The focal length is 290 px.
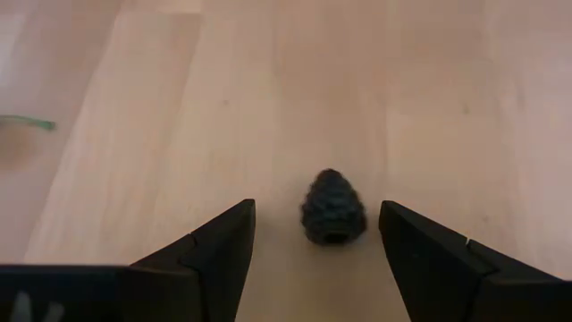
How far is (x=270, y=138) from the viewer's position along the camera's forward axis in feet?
0.416

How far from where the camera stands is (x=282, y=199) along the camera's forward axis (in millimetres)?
118

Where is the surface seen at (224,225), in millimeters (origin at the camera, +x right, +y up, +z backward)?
(-18, -18, -82)

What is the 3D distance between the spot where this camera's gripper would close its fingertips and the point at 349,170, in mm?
25

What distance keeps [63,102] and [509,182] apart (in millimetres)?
202

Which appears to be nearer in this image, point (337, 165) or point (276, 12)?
point (337, 165)

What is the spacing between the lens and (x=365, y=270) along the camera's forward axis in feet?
0.353

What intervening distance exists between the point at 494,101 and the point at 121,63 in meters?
0.178

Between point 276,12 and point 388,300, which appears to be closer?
point 388,300

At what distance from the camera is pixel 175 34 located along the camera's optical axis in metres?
0.148

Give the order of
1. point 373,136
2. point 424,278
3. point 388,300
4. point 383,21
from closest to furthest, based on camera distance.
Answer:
1. point 424,278
2. point 388,300
3. point 373,136
4. point 383,21

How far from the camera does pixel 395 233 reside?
89mm

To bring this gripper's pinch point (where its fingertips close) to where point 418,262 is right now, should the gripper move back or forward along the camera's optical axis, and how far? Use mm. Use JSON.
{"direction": "back", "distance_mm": 33}

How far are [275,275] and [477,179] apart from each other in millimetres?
91

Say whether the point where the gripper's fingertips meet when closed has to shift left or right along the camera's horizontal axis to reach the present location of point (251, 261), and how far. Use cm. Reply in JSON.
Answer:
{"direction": "left", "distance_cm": 2.4}

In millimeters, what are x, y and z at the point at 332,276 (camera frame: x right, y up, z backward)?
(16, -42, -107)

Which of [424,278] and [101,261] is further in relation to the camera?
[101,261]

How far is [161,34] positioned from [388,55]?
0.115 metres

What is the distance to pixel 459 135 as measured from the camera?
0.409ft

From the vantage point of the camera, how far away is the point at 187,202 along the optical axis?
118 millimetres

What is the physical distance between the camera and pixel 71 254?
11.2 centimetres

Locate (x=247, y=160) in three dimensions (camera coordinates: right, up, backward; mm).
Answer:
(-18, 1, -124)

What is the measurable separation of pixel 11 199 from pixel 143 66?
3.15 inches

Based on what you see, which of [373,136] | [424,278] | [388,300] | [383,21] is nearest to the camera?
[424,278]

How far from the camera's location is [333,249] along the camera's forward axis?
0.110 metres

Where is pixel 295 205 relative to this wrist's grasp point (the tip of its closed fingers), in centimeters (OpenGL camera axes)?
(-0.7, 0.3, -0.7)
